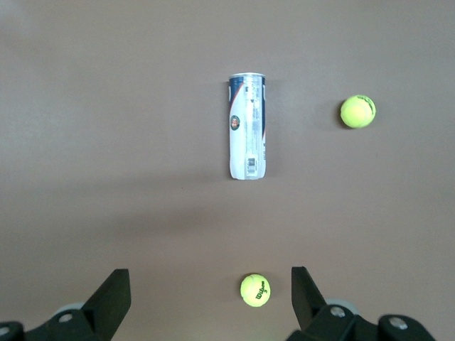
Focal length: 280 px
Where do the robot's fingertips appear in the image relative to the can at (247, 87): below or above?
below

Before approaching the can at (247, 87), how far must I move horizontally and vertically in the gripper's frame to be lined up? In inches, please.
right by 1.9 in, up by 7.1 in

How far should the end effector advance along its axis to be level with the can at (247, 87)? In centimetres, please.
about 39.5 cm

